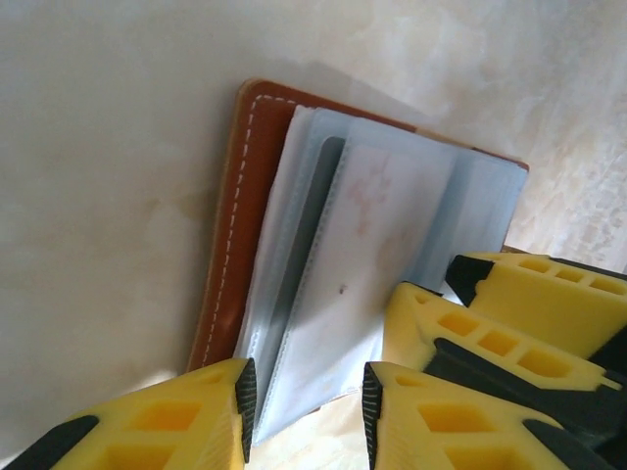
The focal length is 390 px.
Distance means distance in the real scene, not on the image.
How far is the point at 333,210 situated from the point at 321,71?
3.2 centimetres

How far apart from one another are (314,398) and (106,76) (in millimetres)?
106

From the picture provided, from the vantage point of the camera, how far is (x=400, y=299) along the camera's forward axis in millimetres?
127

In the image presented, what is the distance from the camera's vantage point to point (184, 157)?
77 millimetres

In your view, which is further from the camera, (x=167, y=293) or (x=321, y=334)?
(x=321, y=334)

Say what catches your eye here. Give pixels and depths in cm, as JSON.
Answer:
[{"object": "card holder", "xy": [227, 235], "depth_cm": 8.6}]

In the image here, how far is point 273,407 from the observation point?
0.111 m

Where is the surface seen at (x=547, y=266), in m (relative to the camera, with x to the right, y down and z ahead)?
(0.092, 0.011, 0.147)

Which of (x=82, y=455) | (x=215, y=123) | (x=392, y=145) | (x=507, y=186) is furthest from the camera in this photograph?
(x=507, y=186)

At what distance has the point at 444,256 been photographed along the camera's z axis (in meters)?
0.149

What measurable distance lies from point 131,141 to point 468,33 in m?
0.106

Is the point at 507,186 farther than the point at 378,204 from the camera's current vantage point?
Yes

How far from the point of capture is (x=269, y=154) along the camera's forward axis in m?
0.083

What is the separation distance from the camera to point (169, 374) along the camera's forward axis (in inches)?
3.78

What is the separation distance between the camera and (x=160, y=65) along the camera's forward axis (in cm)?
6.8

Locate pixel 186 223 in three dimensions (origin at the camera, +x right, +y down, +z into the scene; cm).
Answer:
(-2.6, -0.3, 8.3)

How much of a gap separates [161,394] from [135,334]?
0.020m

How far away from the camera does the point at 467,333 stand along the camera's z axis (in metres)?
0.111
